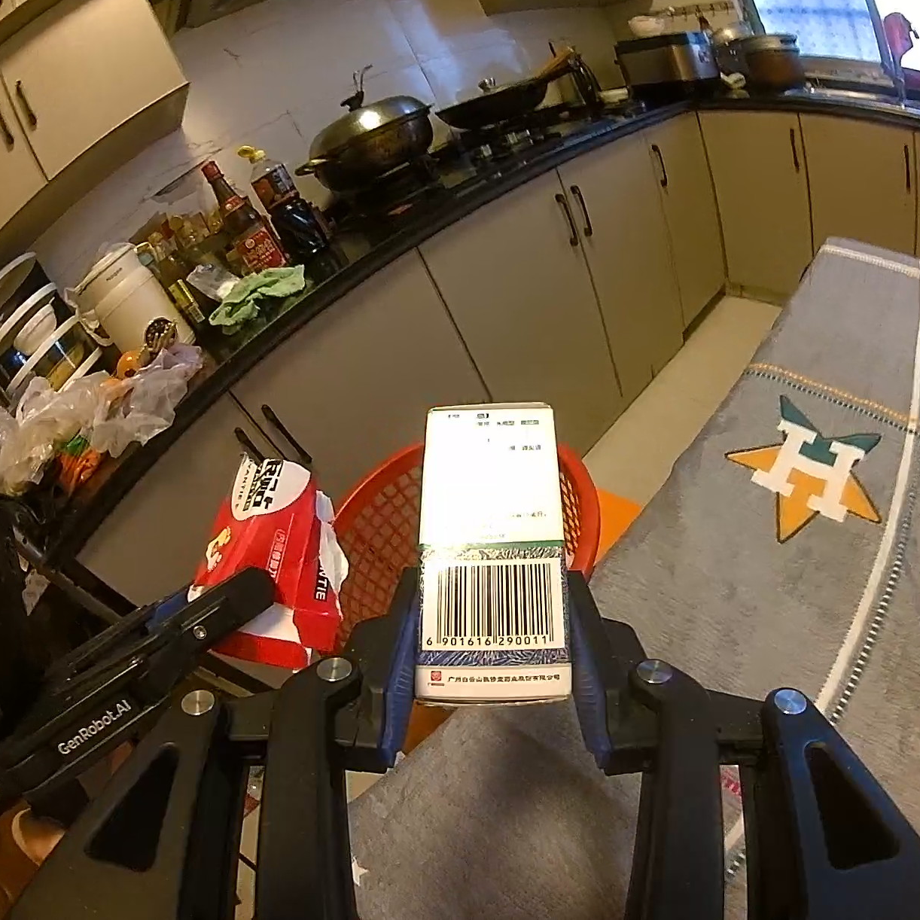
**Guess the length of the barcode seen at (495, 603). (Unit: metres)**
0.030 metres

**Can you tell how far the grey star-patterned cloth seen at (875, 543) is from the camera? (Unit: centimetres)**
17.6 centimetres

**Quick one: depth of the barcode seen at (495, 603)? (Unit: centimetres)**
9.7 centimetres

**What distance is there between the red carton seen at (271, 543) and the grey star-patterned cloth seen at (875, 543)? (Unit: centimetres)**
29.3 centimetres

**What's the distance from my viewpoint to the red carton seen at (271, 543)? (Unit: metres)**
0.174 metres

